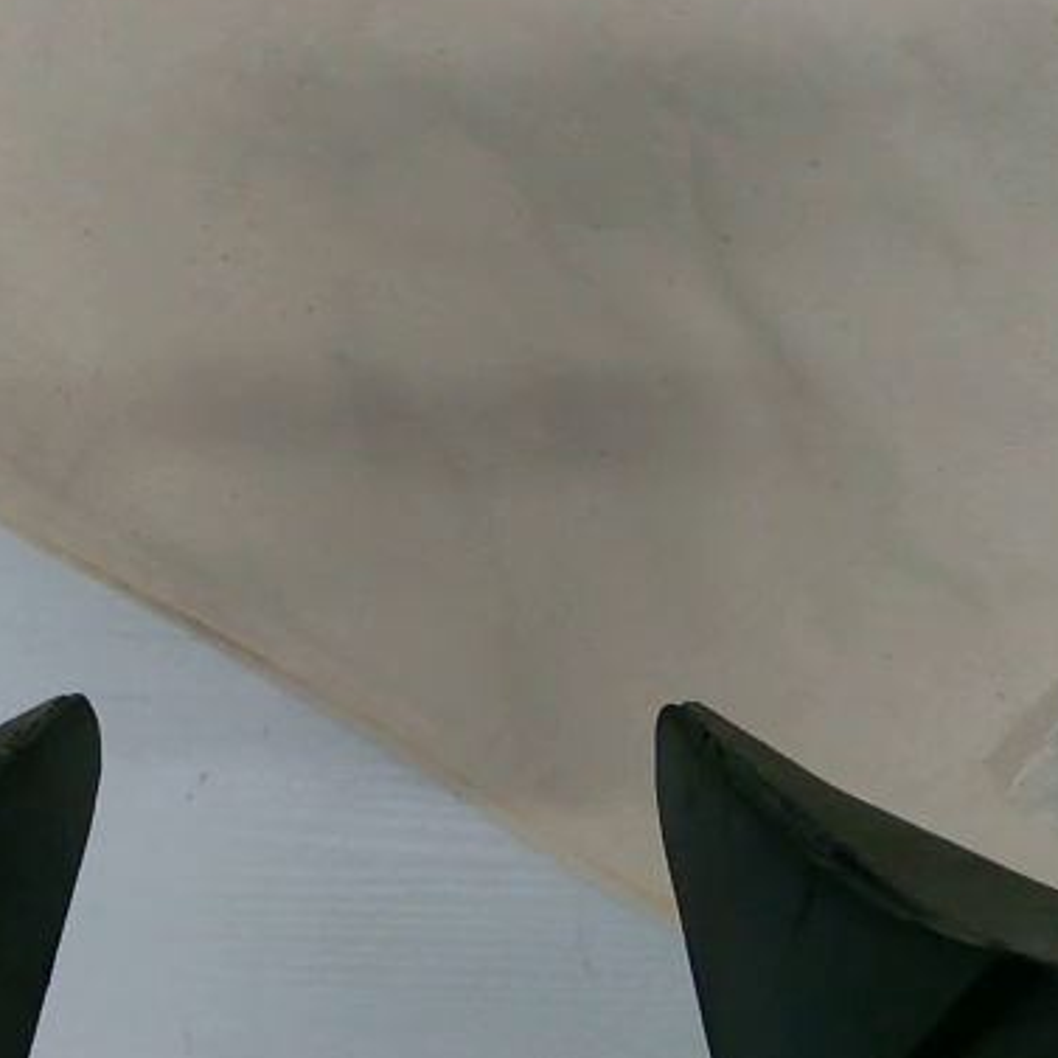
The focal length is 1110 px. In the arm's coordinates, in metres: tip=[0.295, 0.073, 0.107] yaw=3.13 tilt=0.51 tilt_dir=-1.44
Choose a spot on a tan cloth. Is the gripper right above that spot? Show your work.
Tan cloth: at (554, 324)
Going straight down, the gripper lands at: (432, 517)
Offset right in the image ≈ 0.024 m
Offset up in the image ≈ 0.040 m
Image right, in the arm's axes = (cos(yaw), sin(yaw)) = (cos(3.13), sin(3.13)) = (-1.000, 0.012)
Image up, in the arm's axes = (-sin(yaw), cos(yaw)) = (-0.012, -1.000)
Move = offset right × image right + offset up × image up = 0.024 × (-1.000, 0.012) + 0.040 × (-0.012, -1.000) = (-0.024, -0.040) m
Target = tip + move = (0.295, 0.073) + (-0.024, -0.040) = (0.271, 0.033) m
Distance to move = √((-0.024)² + (-0.040)²) = 0.047 m
Lined up (within 0.02 m)? 0.047 ≥ 0.02, so no
